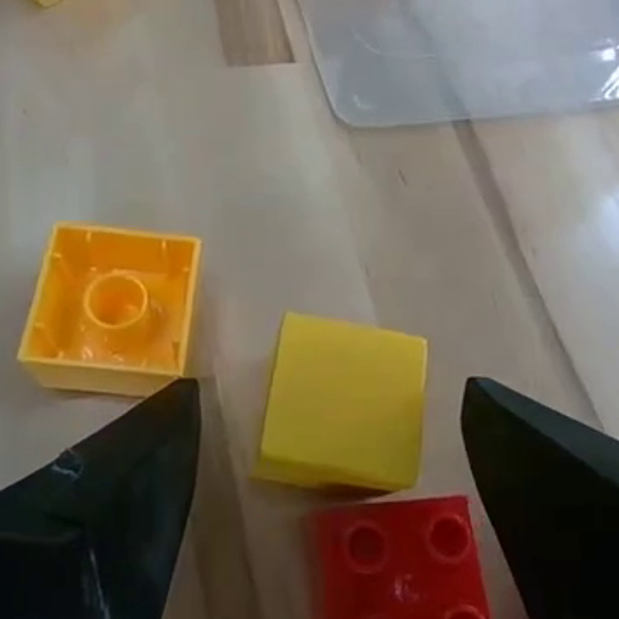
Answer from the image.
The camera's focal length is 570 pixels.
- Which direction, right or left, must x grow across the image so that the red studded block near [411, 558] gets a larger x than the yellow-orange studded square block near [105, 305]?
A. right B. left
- A
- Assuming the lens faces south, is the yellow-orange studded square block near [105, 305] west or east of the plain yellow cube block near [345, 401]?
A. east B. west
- A
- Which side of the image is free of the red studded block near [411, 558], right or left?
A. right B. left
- B
